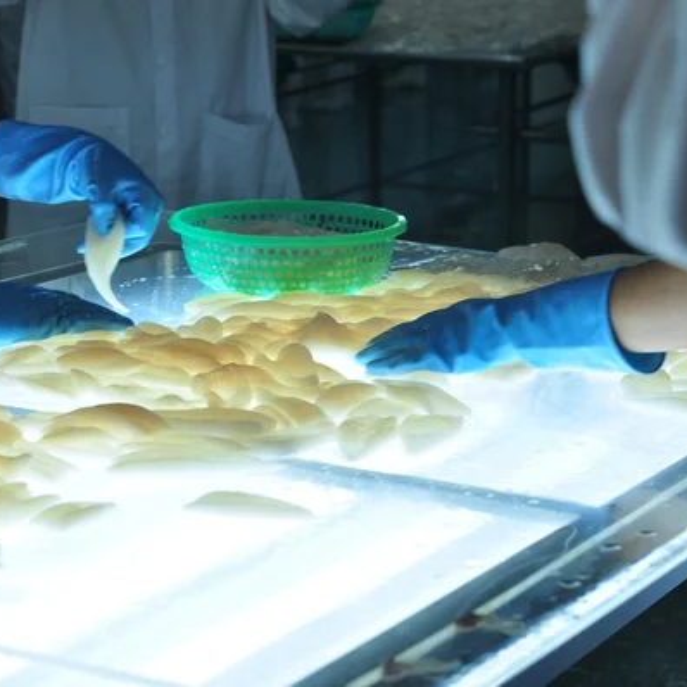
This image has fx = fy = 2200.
Camera-to-green plastic basket near (289, 252) range (centimeters)? Say it as you would aloud.
two hundred forty-eight centimetres
At what distance from the camera does the blue rubber glove near (513, 335) appear (centimeters)? Say it as you would aloud.
two hundred sixteen centimetres
What distance separates the point at (81, 491) from the camera (centimeters)? Say it as you would aloud.
one hundred ninety-four centimetres
